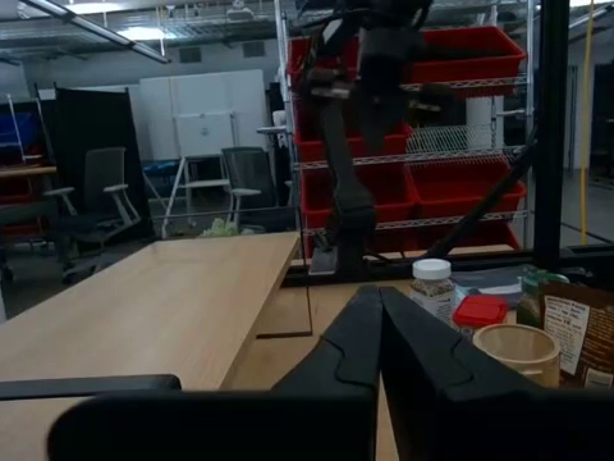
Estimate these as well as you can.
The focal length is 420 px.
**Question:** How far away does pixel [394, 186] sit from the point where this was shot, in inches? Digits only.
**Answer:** 84.8

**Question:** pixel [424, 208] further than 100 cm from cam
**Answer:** Yes

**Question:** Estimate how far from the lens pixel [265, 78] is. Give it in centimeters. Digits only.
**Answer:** 472.6

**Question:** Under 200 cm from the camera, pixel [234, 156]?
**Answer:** No

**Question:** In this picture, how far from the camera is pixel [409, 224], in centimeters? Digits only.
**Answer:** 206.8

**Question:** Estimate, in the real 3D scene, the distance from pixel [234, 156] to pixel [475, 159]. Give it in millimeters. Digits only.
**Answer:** 2104

